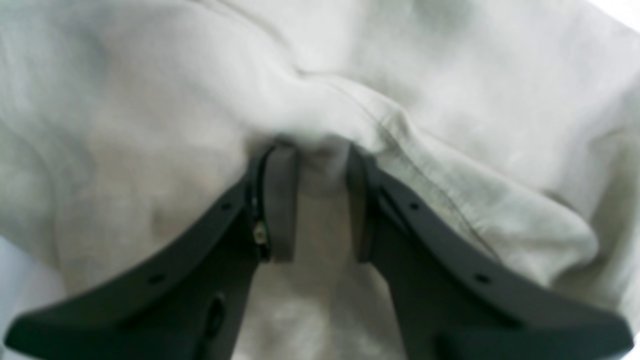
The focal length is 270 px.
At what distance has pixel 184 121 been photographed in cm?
10.8

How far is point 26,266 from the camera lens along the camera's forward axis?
115mm

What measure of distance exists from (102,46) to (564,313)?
162 mm

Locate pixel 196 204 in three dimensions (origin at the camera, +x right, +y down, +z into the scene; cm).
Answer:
(-4.9, 1.0, 10.9)

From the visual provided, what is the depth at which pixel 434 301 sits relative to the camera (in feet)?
0.211

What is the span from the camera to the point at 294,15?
11.2 centimetres

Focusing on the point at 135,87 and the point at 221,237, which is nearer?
the point at 221,237

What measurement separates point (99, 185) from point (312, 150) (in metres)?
0.086

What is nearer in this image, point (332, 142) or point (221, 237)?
point (221, 237)

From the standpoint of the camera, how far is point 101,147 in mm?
108

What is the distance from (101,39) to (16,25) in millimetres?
35

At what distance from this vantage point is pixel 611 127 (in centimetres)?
11.0

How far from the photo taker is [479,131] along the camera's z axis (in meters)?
0.110

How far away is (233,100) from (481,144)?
10.1cm

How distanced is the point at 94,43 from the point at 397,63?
4.74 inches

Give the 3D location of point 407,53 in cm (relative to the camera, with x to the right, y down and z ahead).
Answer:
(3.4, -5.0, 10.8)

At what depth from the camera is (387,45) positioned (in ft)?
0.356

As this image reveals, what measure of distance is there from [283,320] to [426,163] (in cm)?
8.5

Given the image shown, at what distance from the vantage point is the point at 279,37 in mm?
111

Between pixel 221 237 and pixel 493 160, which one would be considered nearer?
pixel 221 237

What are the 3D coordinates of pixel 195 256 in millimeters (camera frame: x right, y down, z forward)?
(-28, 17, 62)
